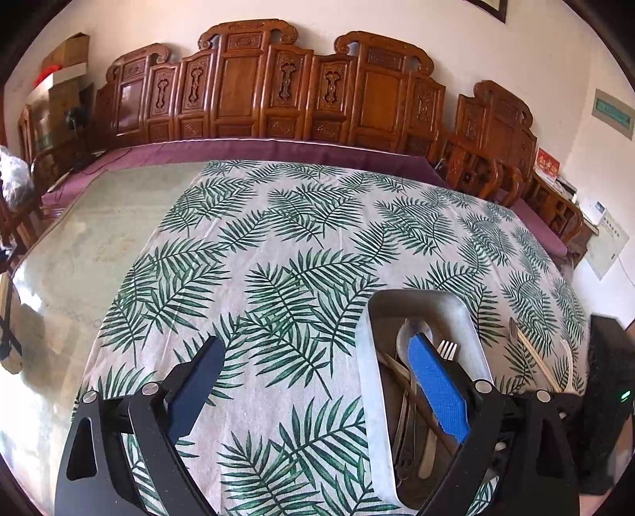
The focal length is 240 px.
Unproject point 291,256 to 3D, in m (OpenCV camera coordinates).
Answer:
(-0.036, -0.019, 0.333)

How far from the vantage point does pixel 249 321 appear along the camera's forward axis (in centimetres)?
25.5

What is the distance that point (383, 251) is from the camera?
0.364 m

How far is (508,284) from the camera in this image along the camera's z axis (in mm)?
356

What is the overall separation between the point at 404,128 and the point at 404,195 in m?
0.793

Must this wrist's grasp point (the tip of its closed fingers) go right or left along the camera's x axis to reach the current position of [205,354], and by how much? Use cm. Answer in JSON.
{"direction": "left", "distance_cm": 4.7}

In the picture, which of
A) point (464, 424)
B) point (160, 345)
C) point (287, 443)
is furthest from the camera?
point (160, 345)

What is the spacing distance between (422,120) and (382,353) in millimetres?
1254

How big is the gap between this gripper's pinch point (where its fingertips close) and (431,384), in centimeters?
6.6

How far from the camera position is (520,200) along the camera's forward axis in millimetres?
1062

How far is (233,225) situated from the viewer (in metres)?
0.366

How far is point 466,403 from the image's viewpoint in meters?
0.063

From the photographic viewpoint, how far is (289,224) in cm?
38.4

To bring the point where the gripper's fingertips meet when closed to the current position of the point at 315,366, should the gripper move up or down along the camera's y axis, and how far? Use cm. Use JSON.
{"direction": "down", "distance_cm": 6.0}

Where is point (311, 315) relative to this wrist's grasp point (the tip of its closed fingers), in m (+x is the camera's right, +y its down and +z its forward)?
(-0.006, 0.016, 0.142)

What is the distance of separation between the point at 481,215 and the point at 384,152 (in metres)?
0.679

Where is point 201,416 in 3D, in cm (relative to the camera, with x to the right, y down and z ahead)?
(-10.6, 13.3, 17.5)

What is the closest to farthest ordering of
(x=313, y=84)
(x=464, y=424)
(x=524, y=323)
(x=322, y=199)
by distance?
(x=464, y=424) < (x=524, y=323) < (x=322, y=199) < (x=313, y=84)

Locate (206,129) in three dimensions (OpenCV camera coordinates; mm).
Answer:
(-570, -727, 1016)

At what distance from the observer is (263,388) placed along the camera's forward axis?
0.206m

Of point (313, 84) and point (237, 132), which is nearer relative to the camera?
point (313, 84)

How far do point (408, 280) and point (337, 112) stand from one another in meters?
1.031

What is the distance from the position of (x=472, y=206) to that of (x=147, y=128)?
1.575 m

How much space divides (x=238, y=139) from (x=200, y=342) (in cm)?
107.3

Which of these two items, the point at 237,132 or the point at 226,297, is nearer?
the point at 226,297

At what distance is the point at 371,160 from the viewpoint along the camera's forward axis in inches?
37.62

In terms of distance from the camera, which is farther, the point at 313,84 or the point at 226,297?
the point at 313,84
